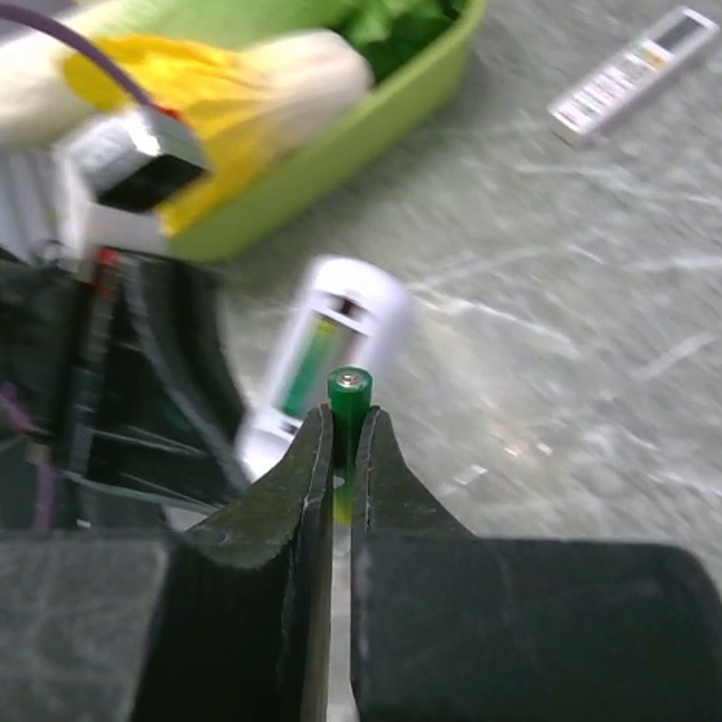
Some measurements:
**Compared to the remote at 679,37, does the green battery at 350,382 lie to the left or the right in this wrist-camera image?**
left

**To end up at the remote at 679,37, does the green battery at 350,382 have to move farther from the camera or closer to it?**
farther

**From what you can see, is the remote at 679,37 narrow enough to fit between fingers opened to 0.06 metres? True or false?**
True.

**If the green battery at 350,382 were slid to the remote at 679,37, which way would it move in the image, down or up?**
up

